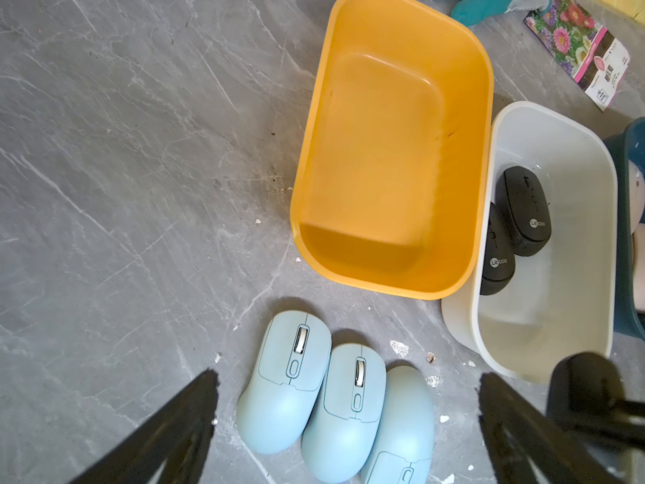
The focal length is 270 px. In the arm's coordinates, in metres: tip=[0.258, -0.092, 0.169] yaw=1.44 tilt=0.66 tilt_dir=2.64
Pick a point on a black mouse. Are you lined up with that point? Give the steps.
Black mouse: at (520, 199)
Going straight down, the gripper lands at: (298, 322)
Error right in the picture ≈ 0.243 m
Error up in the picture ≈ 0.117 m
Picture right, in the arm's axes = (cos(yaw), sin(yaw)) = (cos(1.44), sin(1.44)) = (0.130, 0.991)
Picture up, in the arm's axes = (-sin(yaw), cos(yaw)) = (-0.991, 0.130)
Move = error right × picture right + error up × picture up = 0.243 × (0.130, 0.991) + 0.117 × (-0.991, 0.130) = (-0.084, 0.256) m
Target = tip + move = (0.258, -0.092) + (-0.084, 0.256) = (0.174, 0.164) m
Distance to move = √((-0.084)² + 0.256²) = 0.269 m
Lined up (within 0.02 m)? 0.269 ≥ 0.02, so no
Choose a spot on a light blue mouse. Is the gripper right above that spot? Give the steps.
Light blue mouse: at (278, 397)
Going straight down, the gripper lands at: (298, 322)
Error right in the picture ≈ -0.015 m
Error up in the picture ≈ -0.048 m
Picture right, in the arm's axes = (cos(yaw), sin(yaw)) = (cos(1.44), sin(1.44)) = (0.130, 0.991)
Picture up, in the arm's axes = (-sin(yaw), cos(yaw)) = (-0.991, 0.130)
Move = error right × picture right + error up × picture up = -0.015 × (0.130, 0.991) + (-0.048) × (-0.991, 0.130) = (0.046, -0.021) m
Target = tip + move = (0.258, -0.092) + (0.046, -0.021) = (0.304, -0.113) m
Distance to move = √(0.046² + (-0.021)²) = 0.051 m
Lined up (within 0.02 m)? 0.051 ≥ 0.02, so no
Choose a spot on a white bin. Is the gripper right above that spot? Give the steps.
White bin: at (547, 320)
Going straight down, the gripper lands at: (298, 322)
Error right in the picture ≈ 0.292 m
Error up in the picture ≈ -0.011 m
Picture right, in the arm's axes = (cos(yaw), sin(yaw)) = (cos(1.44), sin(1.44)) = (0.130, 0.991)
Picture up, in the arm's axes = (-sin(yaw), cos(yaw)) = (-0.991, 0.130)
Move = error right × picture right + error up × picture up = 0.292 × (0.130, 0.991) + (-0.011) × (-0.991, 0.130) = (0.049, 0.288) m
Target = tip + move = (0.258, -0.092) + (0.049, 0.288) = (0.307, 0.196) m
Distance to move = √(0.049² + 0.288²) = 0.292 m
Lined up (within 0.02 m)? 0.292 ≥ 0.02, so no
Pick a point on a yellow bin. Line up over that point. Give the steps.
Yellow bin: at (388, 200)
Going straight down, the gripper lands at: (298, 322)
Error right in the picture ≈ 0.093 m
Error up in the picture ≈ 0.110 m
Picture right, in the arm's axes = (cos(yaw), sin(yaw)) = (cos(1.44), sin(1.44)) = (0.130, 0.991)
Picture up, in the arm's axes = (-sin(yaw), cos(yaw)) = (-0.991, 0.130)
Move = error right × picture right + error up × picture up = 0.093 × (0.130, 0.991) + 0.110 × (-0.991, 0.130) = (-0.097, 0.106) m
Target = tip + move = (0.258, -0.092) + (-0.097, 0.106) = (0.161, 0.014) m
Distance to move = √((-0.097)² + 0.106²) = 0.144 m
Already lined up (within 0.02 m)? 0.144 ≥ 0.02, so no
